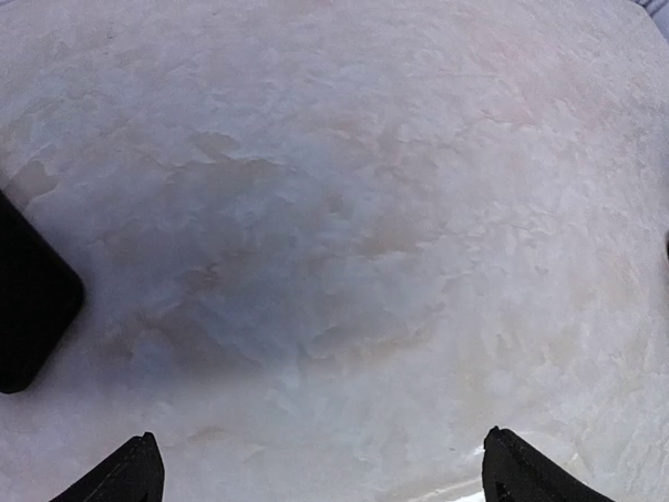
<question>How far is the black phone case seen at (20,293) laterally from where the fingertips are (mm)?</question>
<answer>left 152 mm</answer>
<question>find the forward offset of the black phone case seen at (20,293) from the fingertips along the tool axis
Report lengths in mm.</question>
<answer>77 mm</answer>
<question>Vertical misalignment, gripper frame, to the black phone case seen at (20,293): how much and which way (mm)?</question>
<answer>up 4 mm</answer>
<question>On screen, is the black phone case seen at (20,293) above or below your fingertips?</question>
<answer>above</answer>
